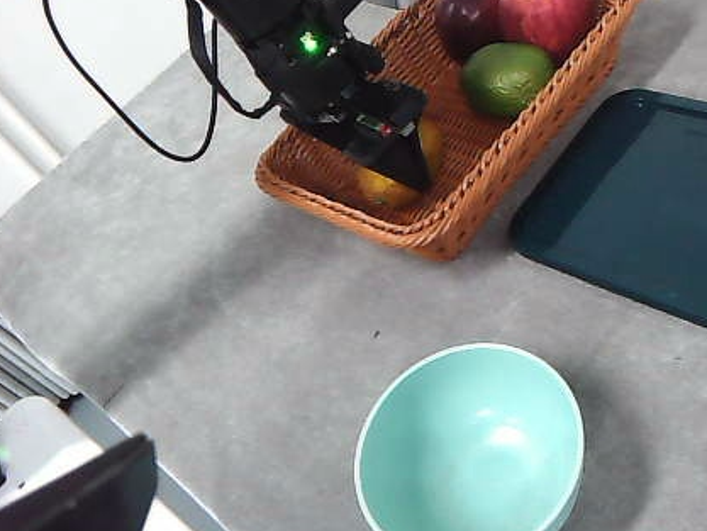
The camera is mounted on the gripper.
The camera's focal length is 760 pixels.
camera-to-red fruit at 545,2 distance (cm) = 54.1
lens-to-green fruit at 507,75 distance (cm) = 53.8
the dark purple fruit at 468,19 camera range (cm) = 58.9
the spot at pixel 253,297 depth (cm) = 59.5
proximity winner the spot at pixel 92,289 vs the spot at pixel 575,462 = spot at pixel 575,462
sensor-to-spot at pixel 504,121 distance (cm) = 58.2
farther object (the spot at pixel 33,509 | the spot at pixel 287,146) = spot at pixel 287,146
